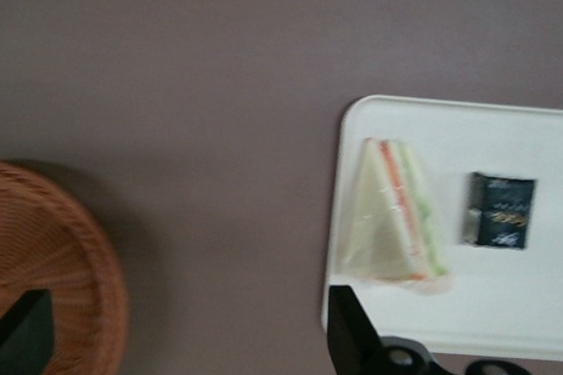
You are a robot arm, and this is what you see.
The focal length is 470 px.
Tell me how far the end effector's fingertips are from the sandwich.
My estimate: 369 mm.
I need the approach-axis distance from the fingertips to the packet.
Around 299 mm to go.
Check: the packet lies to the left of the end effector?
no
